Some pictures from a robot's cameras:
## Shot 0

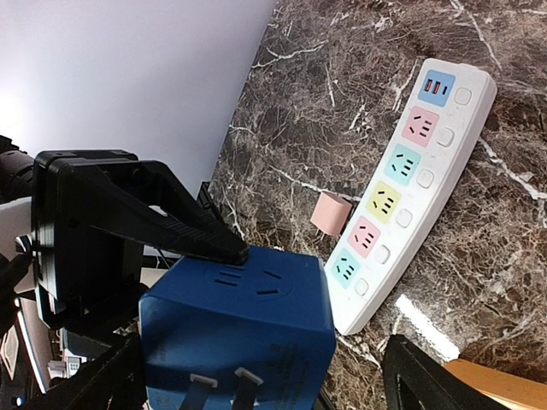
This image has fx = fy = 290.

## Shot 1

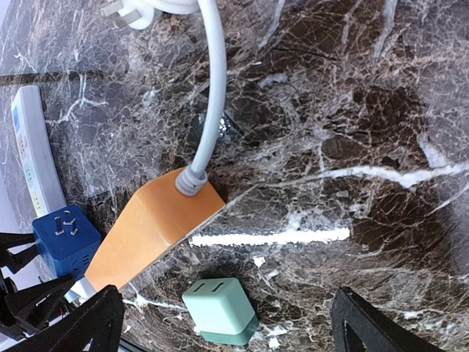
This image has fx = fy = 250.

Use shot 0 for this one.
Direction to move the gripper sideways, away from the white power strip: left.
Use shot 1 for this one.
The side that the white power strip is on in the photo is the left.
